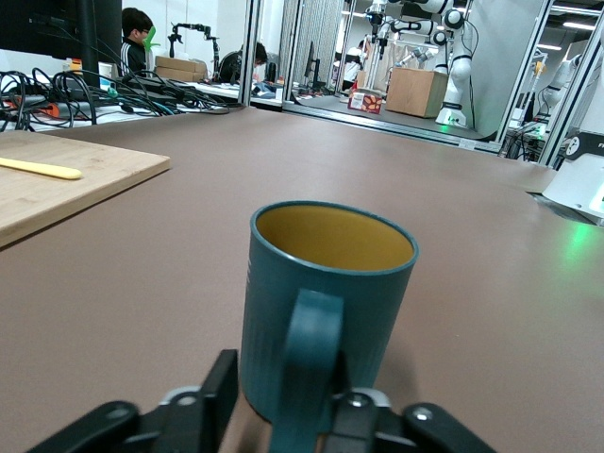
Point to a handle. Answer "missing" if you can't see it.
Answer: (x=307, y=359)
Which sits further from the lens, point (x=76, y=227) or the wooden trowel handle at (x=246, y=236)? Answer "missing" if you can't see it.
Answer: missing
